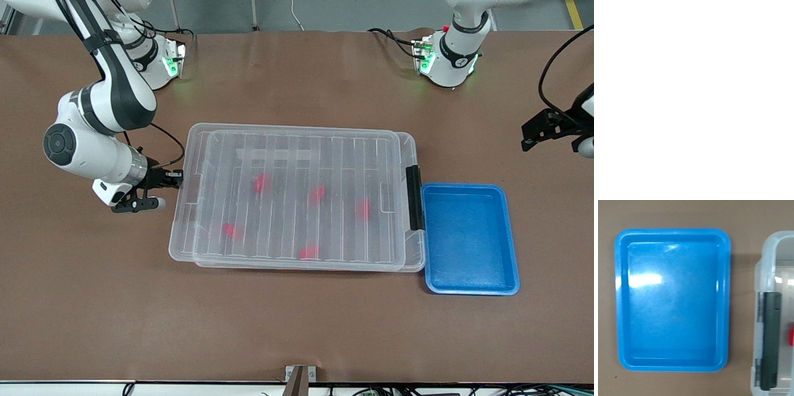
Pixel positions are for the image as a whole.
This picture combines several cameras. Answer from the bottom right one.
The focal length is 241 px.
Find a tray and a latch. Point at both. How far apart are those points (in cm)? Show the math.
Tray: pixel (672, 298), depth ≈ 58.9 cm
Latch: pixel (770, 338), depth ≈ 42.6 cm
Difference in the image plane ≈ 20.6 cm
Depth difference = 58.9 - 42.6 = 16.3 cm
Straight-line distance = √(difference in the image plane² + depth difference²) = √(20.6² + 16.3²) = 26.3 cm
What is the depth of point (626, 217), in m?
0.56
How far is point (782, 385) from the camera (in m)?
0.61
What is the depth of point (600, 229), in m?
0.57
